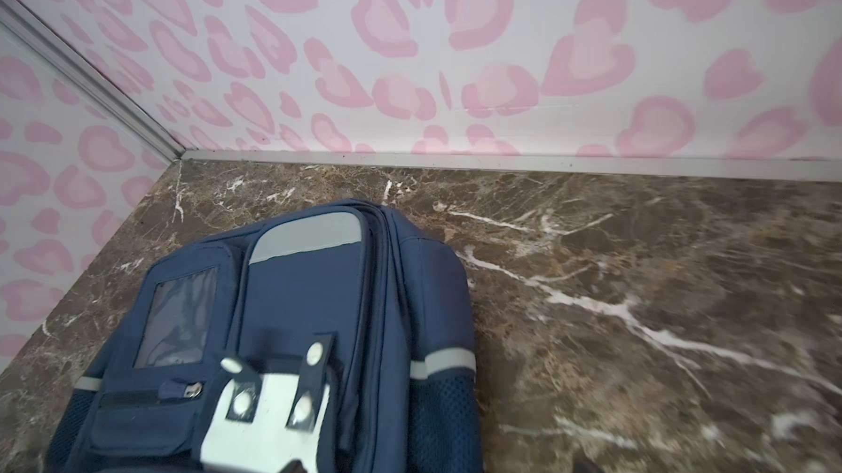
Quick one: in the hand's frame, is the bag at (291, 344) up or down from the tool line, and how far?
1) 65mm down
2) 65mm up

1)

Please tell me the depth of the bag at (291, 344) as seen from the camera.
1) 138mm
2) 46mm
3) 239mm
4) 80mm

3)

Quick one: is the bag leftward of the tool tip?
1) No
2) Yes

2)

